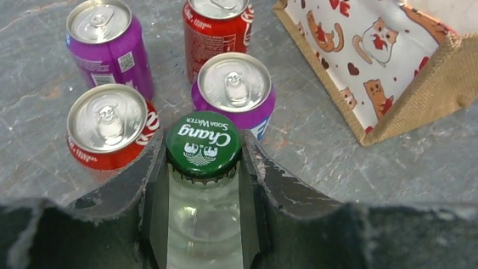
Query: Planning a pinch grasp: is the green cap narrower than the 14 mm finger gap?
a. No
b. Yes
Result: a
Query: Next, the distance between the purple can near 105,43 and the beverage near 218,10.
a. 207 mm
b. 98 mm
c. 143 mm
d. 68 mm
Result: b
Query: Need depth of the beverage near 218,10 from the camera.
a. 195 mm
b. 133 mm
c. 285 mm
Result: c
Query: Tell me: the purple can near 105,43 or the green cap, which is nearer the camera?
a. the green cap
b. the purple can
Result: a
